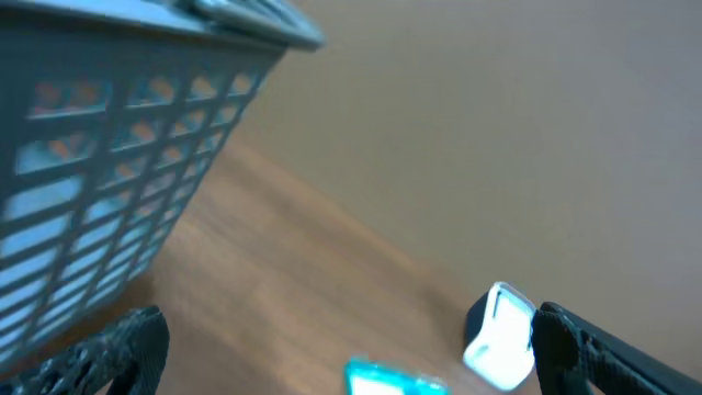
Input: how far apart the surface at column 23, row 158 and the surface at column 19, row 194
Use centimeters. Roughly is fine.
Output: Roughly 2 cm in a straight line.
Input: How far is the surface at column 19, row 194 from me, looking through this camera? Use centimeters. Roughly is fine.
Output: The depth is 13 cm.
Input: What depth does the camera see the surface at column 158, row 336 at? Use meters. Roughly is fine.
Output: About 0.09 m.
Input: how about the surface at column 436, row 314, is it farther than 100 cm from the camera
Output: nope
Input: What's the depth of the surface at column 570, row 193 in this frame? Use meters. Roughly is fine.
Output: Maybe 0.58 m.
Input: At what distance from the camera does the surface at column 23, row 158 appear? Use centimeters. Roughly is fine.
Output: About 12 cm.
